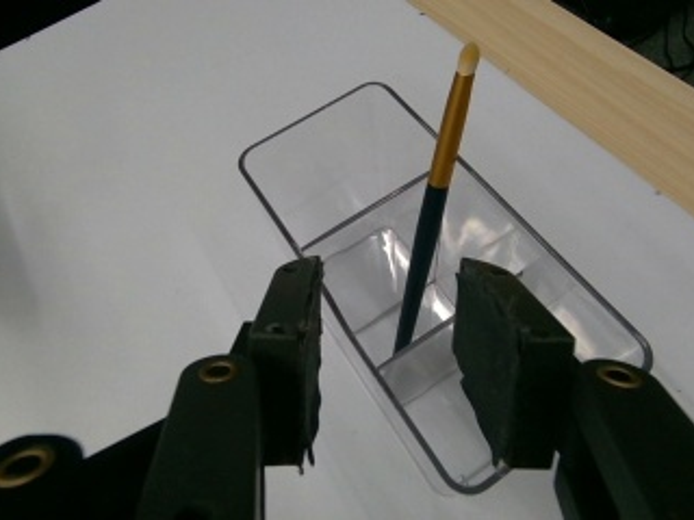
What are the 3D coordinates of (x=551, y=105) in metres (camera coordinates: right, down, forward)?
(0.139, -0.105, 0.320)

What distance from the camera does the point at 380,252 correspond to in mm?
249

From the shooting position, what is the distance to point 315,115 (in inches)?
6.60

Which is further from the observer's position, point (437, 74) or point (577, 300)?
point (437, 74)

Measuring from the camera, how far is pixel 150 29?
374 mm

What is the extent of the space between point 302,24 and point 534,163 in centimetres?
20.3

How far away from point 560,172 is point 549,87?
9.4 cm

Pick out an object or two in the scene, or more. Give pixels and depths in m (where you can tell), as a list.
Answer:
- clear divided box [317,172]
- brush [432,245]: 0.166 m

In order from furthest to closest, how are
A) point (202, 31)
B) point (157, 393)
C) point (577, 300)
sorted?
point (202, 31)
point (157, 393)
point (577, 300)

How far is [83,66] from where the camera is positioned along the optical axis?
1.190 feet

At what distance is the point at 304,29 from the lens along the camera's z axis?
0.35 metres

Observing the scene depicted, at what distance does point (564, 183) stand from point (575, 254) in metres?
0.05

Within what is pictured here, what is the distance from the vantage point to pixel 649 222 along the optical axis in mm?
246

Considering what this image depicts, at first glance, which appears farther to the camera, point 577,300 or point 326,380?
point 326,380

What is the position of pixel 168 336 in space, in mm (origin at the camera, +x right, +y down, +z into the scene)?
(-95, 41, 249)

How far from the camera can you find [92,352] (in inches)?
9.89

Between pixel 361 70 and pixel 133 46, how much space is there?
187mm

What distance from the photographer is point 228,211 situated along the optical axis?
0.926ft
